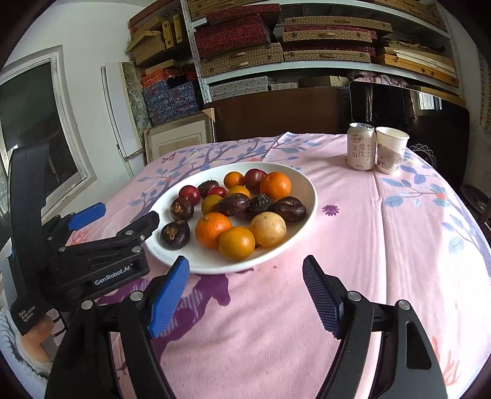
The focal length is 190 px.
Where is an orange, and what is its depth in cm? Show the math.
Pixel: (214, 223)
Opposite edges: (201, 244), (222, 214)
Size in the image = √((222 - 201)² + (244 - 214)²) = 37 px
Actual size ≈ 4.3 cm
Distance from the camera = focal length × actual size / size in the image = 190 × 4.3 / 37 = 22.1 cm
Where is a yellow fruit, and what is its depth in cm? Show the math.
Pixel: (237, 243)
Opposite edges: (219, 238), (254, 246)
Size in the image = √((254 - 219)² + (246 - 238)²) = 36 px
Actual size ≈ 3.8 cm
Distance from the camera = focal length × actual size / size in the image = 190 × 3.8 / 36 = 20.1 cm
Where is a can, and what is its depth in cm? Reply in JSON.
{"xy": [362, 137], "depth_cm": 29.1}
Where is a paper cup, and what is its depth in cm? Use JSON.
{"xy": [391, 140], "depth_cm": 25.3}
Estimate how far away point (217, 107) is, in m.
1.107
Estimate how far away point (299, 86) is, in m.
0.985
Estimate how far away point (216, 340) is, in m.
0.141
